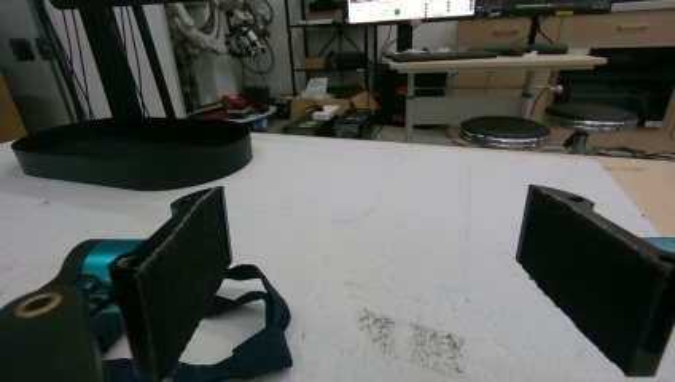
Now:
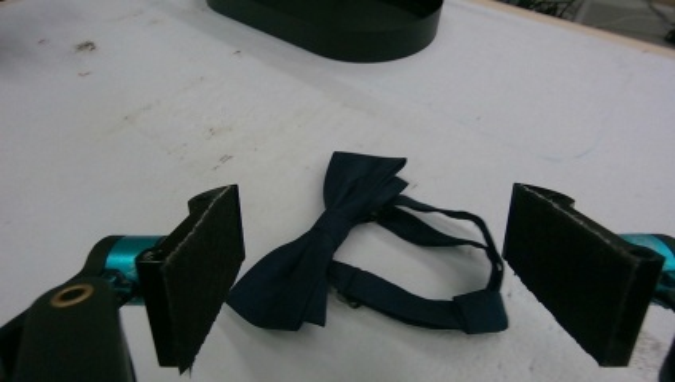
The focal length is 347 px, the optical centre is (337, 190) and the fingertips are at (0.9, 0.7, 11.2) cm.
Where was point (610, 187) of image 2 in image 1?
[391, 228]
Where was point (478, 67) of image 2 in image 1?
[285, 174]
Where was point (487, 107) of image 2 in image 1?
[291, 197]
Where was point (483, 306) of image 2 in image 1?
[257, 344]
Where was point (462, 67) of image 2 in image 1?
[272, 176]
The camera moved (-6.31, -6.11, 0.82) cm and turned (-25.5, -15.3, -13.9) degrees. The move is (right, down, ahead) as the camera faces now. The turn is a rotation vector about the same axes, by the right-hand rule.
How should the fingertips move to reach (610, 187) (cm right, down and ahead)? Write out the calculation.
In image 1: (391, 228)
Lens distortion: small
Without the rotation = (391, 228) rotated by (25.5, 15.3, 13.9) degrees = (506, 93)
Shift in x = 506 - 610 = -104 px
Pixels from centre = 506 - 337 = 169 px
Depth = (focal length * move right - pixels from centre * move ahead) / shift = (347 * (-6.31) - 169 * 0.82) / (-104) = (-2189.57 - 138.58) / (-104) = -2328.15 / (-104) = 22.4 cm
Right of the camera ≈ 17.8 cm
Down from the camera ≈ -0.2 cm
From the fingertips = (right, down, depth) - fingertips = (17.8, -0.2, 22.4) - (0.9, 0.7, 11.2) = (16.9, -0.9, 11.2) cm
Between the fingers? no
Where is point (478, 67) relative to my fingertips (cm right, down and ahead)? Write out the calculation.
In image 1: (285, 174)
Lens distortion: small
Without the rotation = (285, 174) rotated by (25.5, 15.3, 13.9) degrees = (405, 3)
Shift in x = 405 - 478 = -73 px
Pixels from centre = 405 - 337 = 68 px
Depth = (focal length * move right - pixels from centre * move ahead) / shift = (347 * (-6.31) - 68 * 0.82) / (-73) = (-2189.57 - 55.76) / (-73) = -2245.33 / (-73) = 30.8 cm
Right of the camera = (x - centre x) * depth / focal length = (478 - 337) * 30.8 / 347 = 12.5 cm
Down from the camera = (y - centre y) * depth / focal length = (67 - 190) * 30.8 / 347 = -10.9 cm
From the fingertips = (right, down, depth) - fingertips = (12.5, -10.9, 30.8) - (0.9, 0.7, 11.2) = (11.6, -11.6, 19.6) cm
Between the fingers? no
